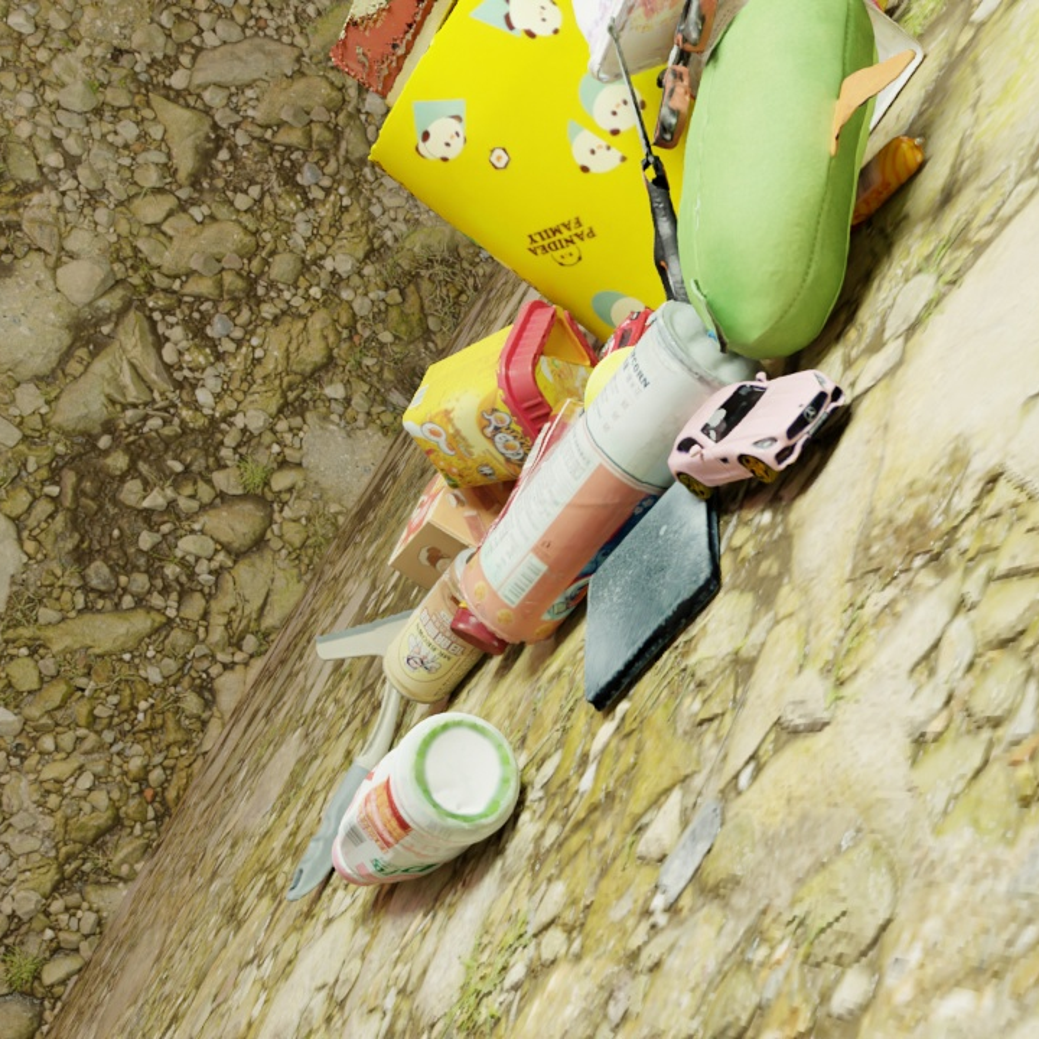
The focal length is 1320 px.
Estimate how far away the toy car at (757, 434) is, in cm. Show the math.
Edges: (694, 493), (817, 370)
Actual size across the line of sight ≈ 8.1 cm
Size in the image = √((817 − 694)² + (493 − 370)²) = 174 px
Distance from the camera = focal length × actual size ÷ size in the image = 1320 × 8.1 ÷ 174 = 61.4 cm
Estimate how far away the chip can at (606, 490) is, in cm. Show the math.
Edges: (708, 332), (483, 624)
Actual size across the line of sight ≈ 20.9 cm
Size in the image = √((708 − 483)² + (624 − 332)²) = 369 px
Distance from the camera = focal length × actual size ÷ size in the image = 1320 × 20.9 ÷ 369 = 74.8 cm
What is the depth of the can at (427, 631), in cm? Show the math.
Edges: (453, 569), (417, 702)
Actual size across the line of sight ≈ 9.9 cm
Size in the image = √((453 − 417)² + (702 − 569)²) = 138 px
Distance from the camera = focal length × actual size ÷ size in the image = 1320 × 9.9 ÷ 138 = 94.7 cm
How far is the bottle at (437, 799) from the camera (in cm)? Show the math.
Edges: (348, 882), (500, 731)
Actual size across the line of sight ≈ 12.2 cm
Size in the image = √((500 − 348)² + (882 − 731)²) = 214 px
Distance from the camera = focal length × actual size ÷ size in the image = 1320 × 12.2 ÷ 214 = 75.3 cm
